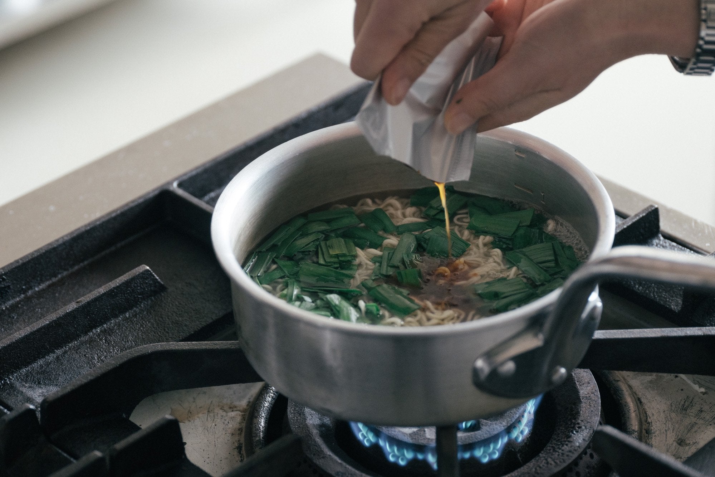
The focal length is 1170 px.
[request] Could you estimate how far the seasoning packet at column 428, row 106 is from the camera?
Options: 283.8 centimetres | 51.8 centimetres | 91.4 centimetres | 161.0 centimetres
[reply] 51.8 centimetres
